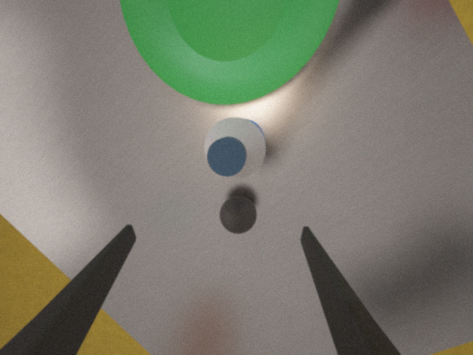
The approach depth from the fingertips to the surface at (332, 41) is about 0.210 m.
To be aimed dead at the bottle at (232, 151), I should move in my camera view up.
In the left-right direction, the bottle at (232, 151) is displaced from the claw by 0.008 m to the right.
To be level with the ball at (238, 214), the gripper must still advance 0.120 m.
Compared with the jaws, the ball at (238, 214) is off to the right.
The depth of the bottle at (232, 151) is 0.145 m.
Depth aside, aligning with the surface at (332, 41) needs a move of 0.132 m to the right and 0.115 m up.
